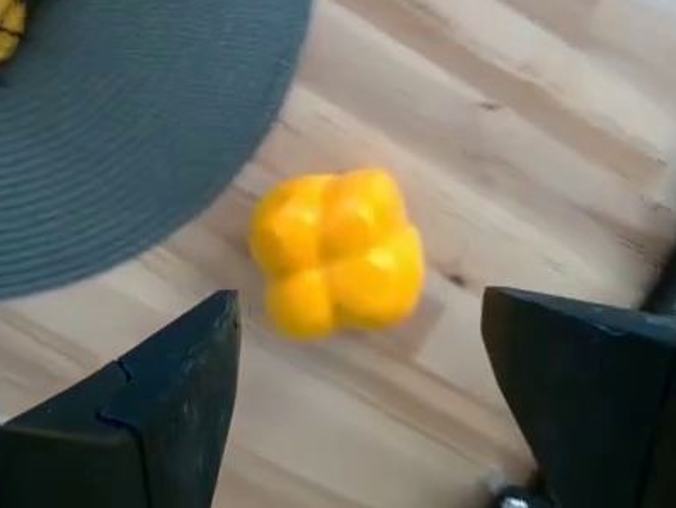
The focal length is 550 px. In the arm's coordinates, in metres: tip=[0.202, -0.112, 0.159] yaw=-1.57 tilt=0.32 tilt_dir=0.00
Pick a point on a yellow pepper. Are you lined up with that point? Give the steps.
Yellow pepper: at (334, 239)
Where the gripper would land: (340, 253)
Gap right in the picture ≈ -0.002 m
Gap up in the picture ≈ 0.005 m
Picture right, in the arm's axes = (cos(yaw), sin(yaw)) = (cos(-1.57), sin(-1.57)) = (0.001, -1.000)
Picture up, in the arm's axes = (-sin(yaw), cos(yaw)) = (1.000, 0.001)
Move = gap right * picture right + gap up * picture up = -0.002 * (0.001, -1.000) + 0.005 * (1.000, 0.001) = (0.005, 0.002) m
Target = tip + move = (0.202, -0.112) + (0.005, 0.002) = (0.207, -0.110) m
Length of the move = sqrt(0.005^2 + 0.002^2) = 0.005 m
Lined up (within 0.02 m)? 0.005 < 0.02, so yes
